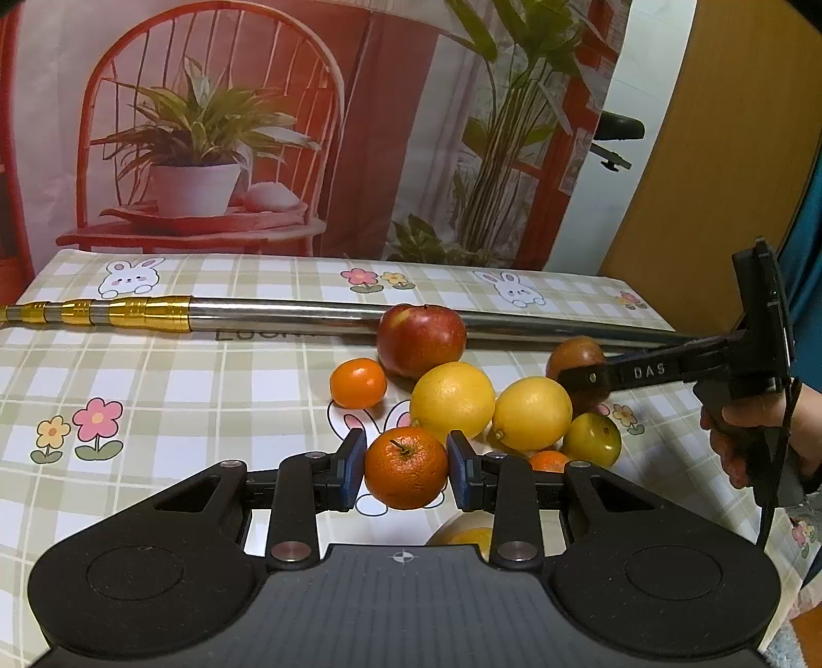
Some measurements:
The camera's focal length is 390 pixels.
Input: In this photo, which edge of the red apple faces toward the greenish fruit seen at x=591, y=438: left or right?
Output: Right.
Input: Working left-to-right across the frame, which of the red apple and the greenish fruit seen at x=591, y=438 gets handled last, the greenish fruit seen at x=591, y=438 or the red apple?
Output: The greenish fruit.
